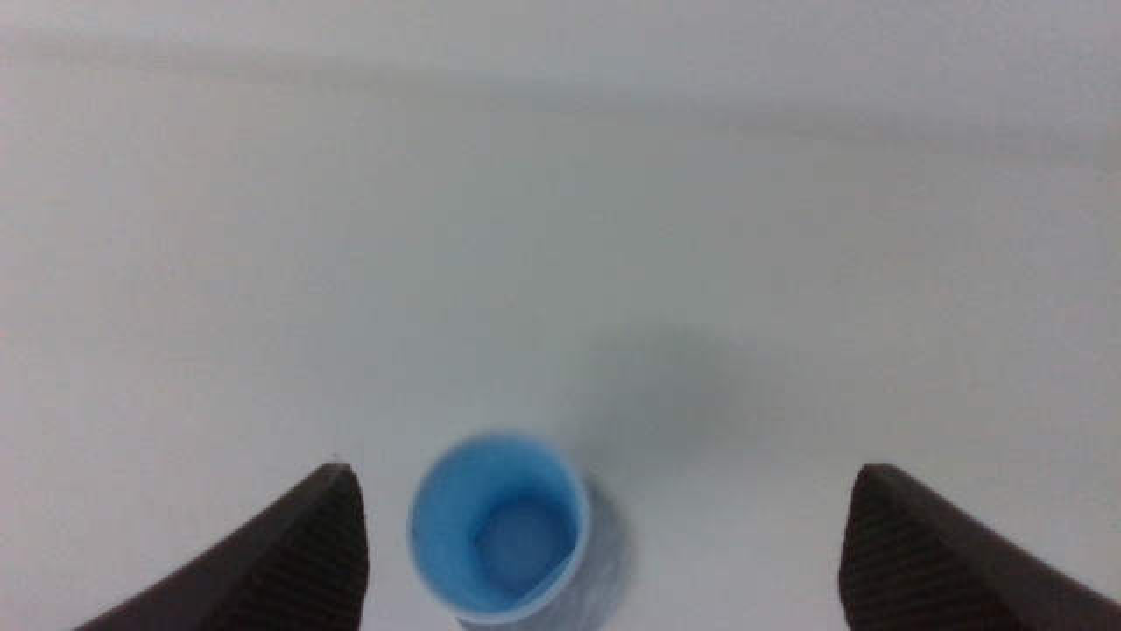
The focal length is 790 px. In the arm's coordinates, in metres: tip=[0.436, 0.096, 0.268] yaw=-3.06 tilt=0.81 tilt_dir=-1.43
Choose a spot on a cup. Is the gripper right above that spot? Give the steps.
Cup: pixel (496, 530)
Going straight down, the gripper lands: below the image
Gap right in the image ≈ -0.054 m
Gap up in the image ≈ 0.051 m
Image right, in the arm's axes = (cos(yaw), sin(yaw)) = (cos(-3.06), sin(-3.06)) = (-0.997, -0.082)
Image up, in the arm's axes = (-sin(yaw), cos(yaw)) = (0.082, -0.997)
Move = gap right × image right + gap up × image up = -0.054 × (-0.997, -0.082) + 0.051 × (0.082, -0.997) = (0.058, -0.046) m
Target = tip + move = (0.436, 0.096) + (0.058, -0.046) = (0.494, 0.050) m
Distance to move = √(0.058² + (-0.046)²) = 0.074 m
Lined up (within 0.02 m)? 0.074 ≥ 0.02, so no
